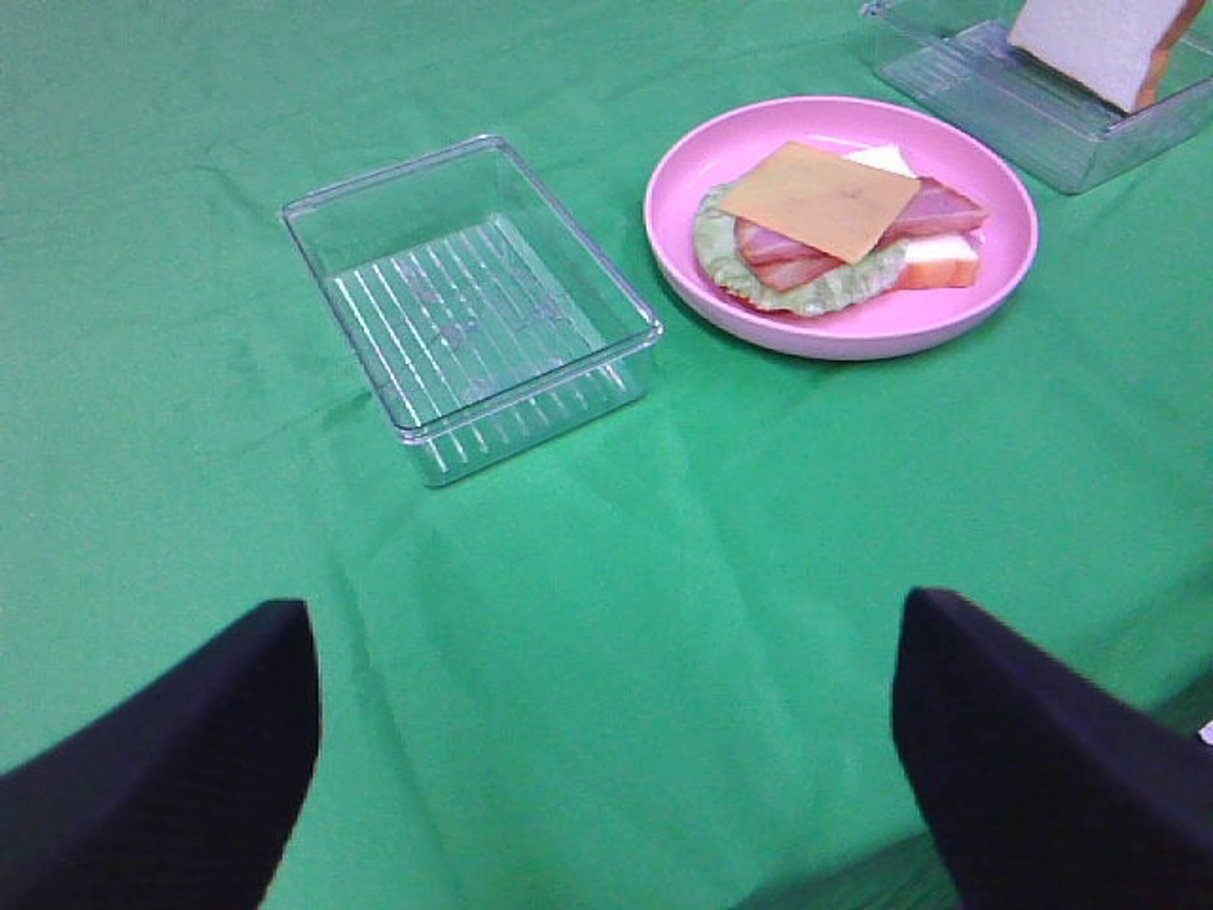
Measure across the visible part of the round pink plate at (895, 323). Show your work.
Actual size ≈ 20.7 cm
Opposite edges: (647, 228), (1037, 228)
Size in pixels = 1037 − 647 = 390 px
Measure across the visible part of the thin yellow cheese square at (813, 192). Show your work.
Actual size ≈ 8.0 cm
Opposite edges: (755, 168), (890, 224)
Size in pixels = √((890 − 755)² + (224 − 168)²) = 146 px
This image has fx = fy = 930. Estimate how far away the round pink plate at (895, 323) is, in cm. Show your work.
Depth = focal length × actual size ÷ size in pixels = 930 × 20.7 ÷ 390 = 49.4 cm
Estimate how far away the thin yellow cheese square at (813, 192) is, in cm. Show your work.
Depth = focal length × actual size ÷ size in pixels = 930 × 8.0 ÷ 146 = 51.0 cm
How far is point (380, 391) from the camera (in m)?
0.420
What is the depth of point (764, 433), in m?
0.452
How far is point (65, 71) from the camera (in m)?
0.707
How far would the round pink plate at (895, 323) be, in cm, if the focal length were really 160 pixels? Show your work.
Depth = focal length × actual size ÷ size in pixels = 160 × 20.7 ÷ 390 = 8.5 cm
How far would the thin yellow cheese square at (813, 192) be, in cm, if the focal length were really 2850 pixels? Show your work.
Depth = focal length × actual size ÷ size in pixels = 2850 × 8.0 ÷ 146 = 156.2 cm
